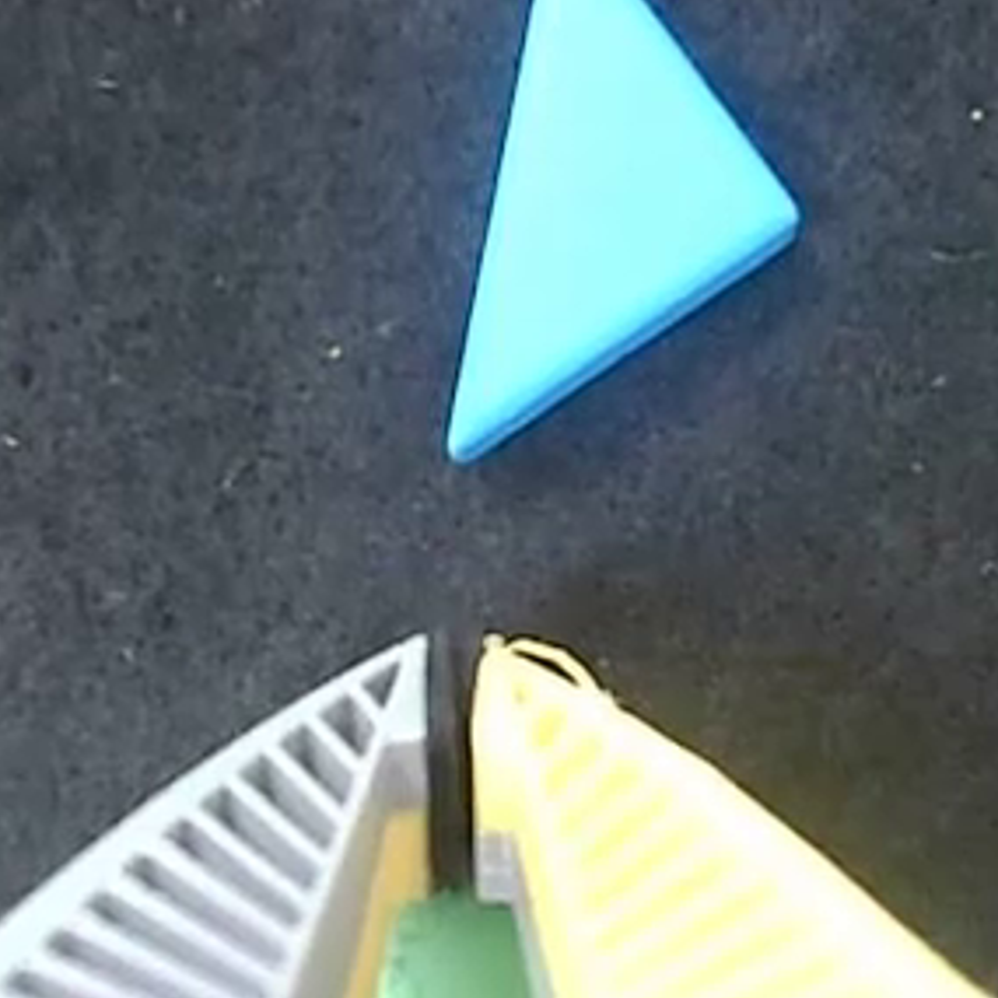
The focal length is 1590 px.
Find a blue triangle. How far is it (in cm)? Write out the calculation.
Location: (611, 204)
Opposite edges: (494, 177), (796, 235)
Size in the image = √((796 − 494)² + (235 − 177)²) = 308 px
Physical size ≈ 2.4 cm
Distance = focal length × physical size ÷ size in the image = 1590 × 2.4 ÷ 308 = 12.4 cm
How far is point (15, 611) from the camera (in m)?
0.137
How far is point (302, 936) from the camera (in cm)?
9.6
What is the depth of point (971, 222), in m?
0.132
